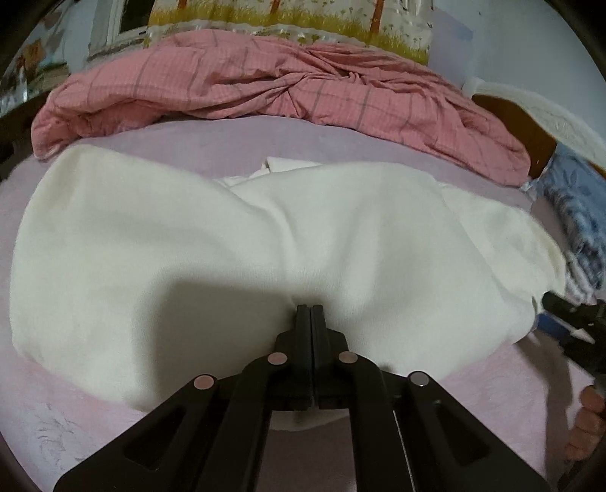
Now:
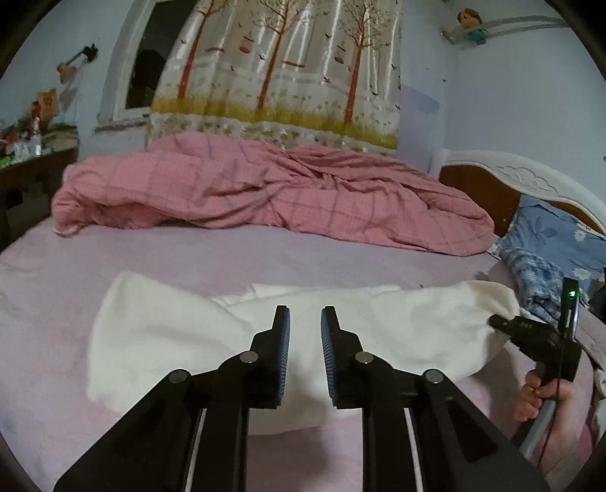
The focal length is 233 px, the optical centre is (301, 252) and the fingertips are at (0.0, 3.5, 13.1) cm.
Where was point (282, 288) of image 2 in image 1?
[307, 163]
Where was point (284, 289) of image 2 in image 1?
[310, 163]
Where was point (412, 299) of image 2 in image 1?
[481, 206]
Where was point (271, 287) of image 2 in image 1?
[292, 161]
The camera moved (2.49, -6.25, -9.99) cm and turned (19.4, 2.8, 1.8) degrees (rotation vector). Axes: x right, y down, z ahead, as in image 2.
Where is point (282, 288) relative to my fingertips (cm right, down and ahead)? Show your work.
In image 1: (307, 163)
Lens distortion: too large to triangulate
Estimated depth ≈ 32.0 cm
Right of the camera ≈ -2.7 cm
Down from the camera ≈ 5.1 cm
From the fingertips = (right, down, depth) - fingertips = (-2.7, 5.1, 32.0) - (0.0, 3.5, 13.1) = (-2.7, 1.6, 18.9) cm
If I closed now, would that point be between the fingertips? no
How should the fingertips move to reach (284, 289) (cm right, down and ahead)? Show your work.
In image 1: (310, 163)
Lens distortion: too large to triangulate
Estimated depth ≈ 31.9 cm
Right of the camera ≈ -2.4 cm
Down from the camera ≈ 5.2 cm
From the fingertips = (right, down, depth) - fingertips = (-2.4, 5.2, 31.9) - (0.0, 3.5, 13.1) = (-2.4, 1.7, 18.8) cm
If I closed now, would that point be between the fingertips? no
